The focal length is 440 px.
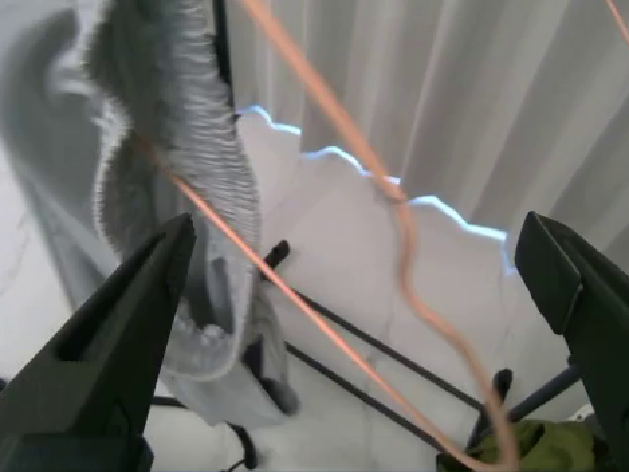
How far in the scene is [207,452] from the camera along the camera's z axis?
98.1 cm

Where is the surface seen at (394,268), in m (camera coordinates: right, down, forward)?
(0.247, 0.100, 1.317)

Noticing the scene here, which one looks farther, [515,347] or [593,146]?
[515,347]

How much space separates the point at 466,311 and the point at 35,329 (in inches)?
46.48

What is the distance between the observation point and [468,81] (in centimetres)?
116.0

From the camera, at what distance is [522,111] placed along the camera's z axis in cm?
110.7

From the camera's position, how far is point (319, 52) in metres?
1.371

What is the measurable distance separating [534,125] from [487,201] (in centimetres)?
30.4

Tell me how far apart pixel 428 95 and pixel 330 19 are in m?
0.379

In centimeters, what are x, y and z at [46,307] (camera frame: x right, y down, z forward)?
(-72.5, 19.4, 117.9)

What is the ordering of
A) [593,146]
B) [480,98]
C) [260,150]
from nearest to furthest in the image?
1. [593,146]
2. [480,98]
3. [260,150]

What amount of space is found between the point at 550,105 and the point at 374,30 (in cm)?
52.9

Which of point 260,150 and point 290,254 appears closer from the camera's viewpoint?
point 290,254

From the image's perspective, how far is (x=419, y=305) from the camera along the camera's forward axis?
122.6 centimetres

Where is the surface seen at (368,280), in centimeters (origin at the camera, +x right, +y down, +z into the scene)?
(16.3, 13.5, 130.6)

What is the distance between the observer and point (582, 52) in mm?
949

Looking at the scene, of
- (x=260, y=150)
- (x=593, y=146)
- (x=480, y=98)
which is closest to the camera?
(x=593, y=146)

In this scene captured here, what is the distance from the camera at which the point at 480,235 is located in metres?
1.443

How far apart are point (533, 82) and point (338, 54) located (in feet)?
1.972

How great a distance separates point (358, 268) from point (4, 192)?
1176 mm

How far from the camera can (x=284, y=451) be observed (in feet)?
3.260

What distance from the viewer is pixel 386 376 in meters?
1.111
